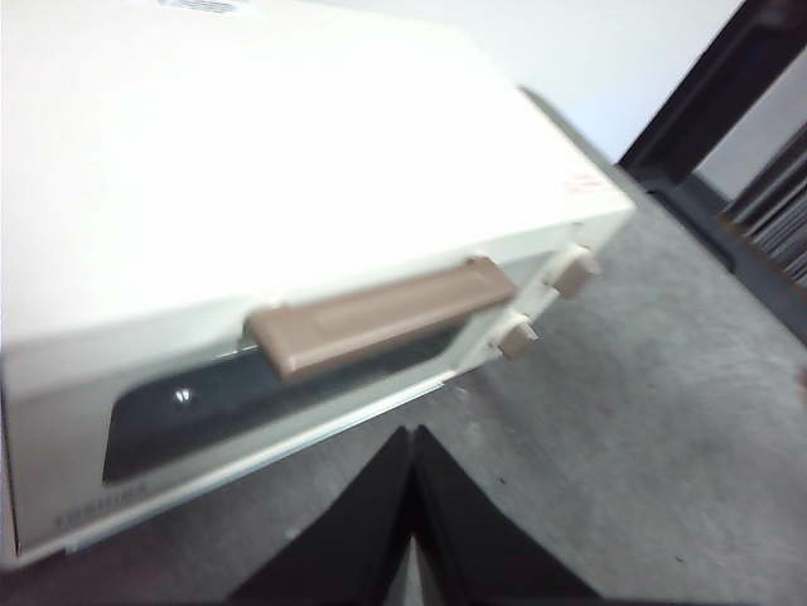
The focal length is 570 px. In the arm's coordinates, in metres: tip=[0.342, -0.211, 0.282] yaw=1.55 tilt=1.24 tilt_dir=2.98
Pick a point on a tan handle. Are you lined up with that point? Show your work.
Tan handle: at (323, 335)
Spot straight below the gripper: (347, 546)
Gap right in the image ~ -0.015 m
Gap up in the image ~ 0.079 m
Image right, in the arm's axes = (cos(yaw), sin(yaw)) = (cos(1.55), sin(1.55)) = (0.021, 1.000)
Image up, in the arm's axes = (-sin(yaw), cos(yaw)) = (-1.000, 0.021)
Move = gap right * image right + gap up * image up = -0.015 * (0.021, 1.000) + 0.079 * (-1.000, 0.021) = (-0.079, -0.013) m
Goal = tip + move = (0.342, -0.211) + (-0.079, -0.013) = (0.263, -0.224) m
Distance to move = sqrt((-0.079)**2 + (-0.013)**2) = 0.080 m
Lined up (within 0.02 m)? 0.080 >= 0.02, so no
